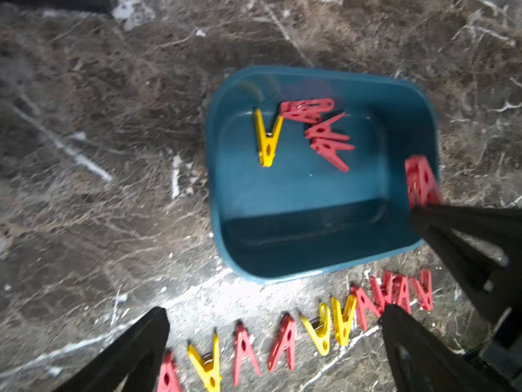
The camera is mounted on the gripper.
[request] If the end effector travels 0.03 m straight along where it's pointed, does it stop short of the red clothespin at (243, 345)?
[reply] yes
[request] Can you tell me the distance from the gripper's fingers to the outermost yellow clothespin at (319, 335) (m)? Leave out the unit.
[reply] 0.208
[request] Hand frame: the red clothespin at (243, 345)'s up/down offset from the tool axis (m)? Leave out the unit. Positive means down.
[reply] 0.155
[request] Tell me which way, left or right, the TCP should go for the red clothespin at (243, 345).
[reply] left
